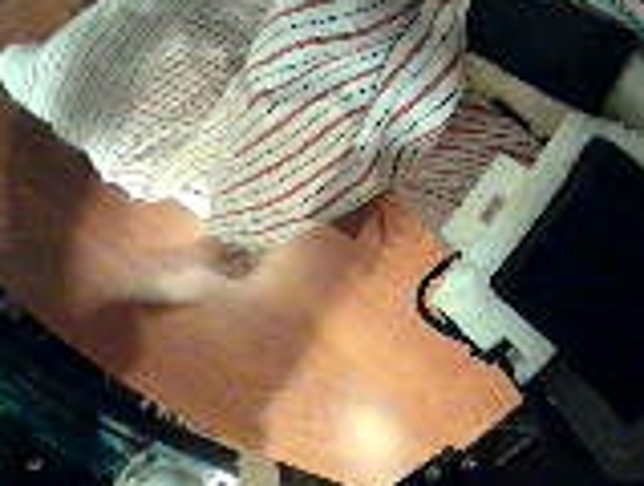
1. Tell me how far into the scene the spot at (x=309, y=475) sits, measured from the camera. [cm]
approximately 63.4cm
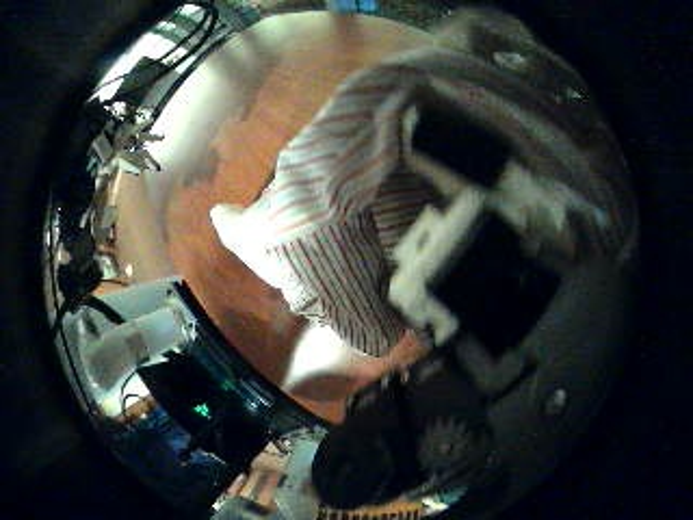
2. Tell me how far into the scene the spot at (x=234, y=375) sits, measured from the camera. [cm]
approximately 26.8cm
